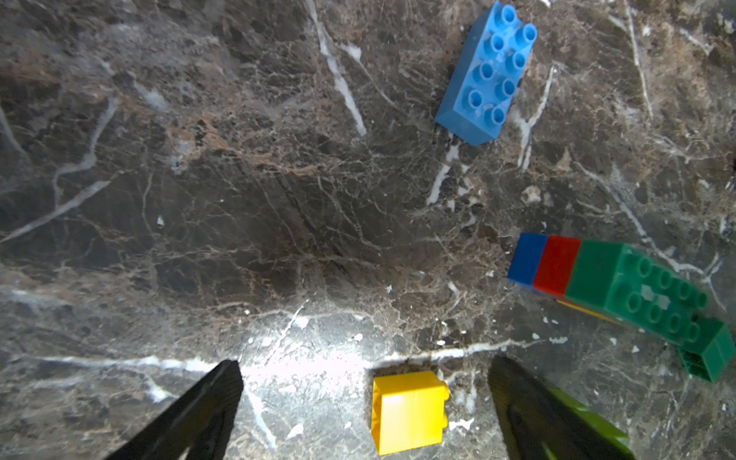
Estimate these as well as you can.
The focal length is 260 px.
Q: Move the jaws to point at the yellow brick @ x=407, y=411: how far each way? In cm, please.
A: right: 2.5 cm / down: 6.2 cm
Q: The blue brick @ x=487, y=76 sideways from the fingers: how far? In cm, please.
A: right: 6.8 cm
Q: End effector frame, image vertical: up or down toward the blue brick @ x=487, y=76?
A: up
Q: If the hand keeps moving straight where it points, how far until the fingertips are level with the yellow brick @ x=407, y=411? In cm, please.
A: 2.0 cm
